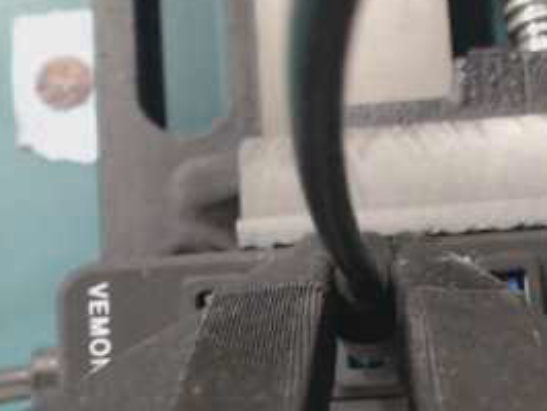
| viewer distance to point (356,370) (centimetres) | 18.8 |
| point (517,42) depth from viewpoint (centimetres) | 21.3 |
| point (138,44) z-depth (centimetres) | 25.6 |
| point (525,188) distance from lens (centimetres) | 19.3 |
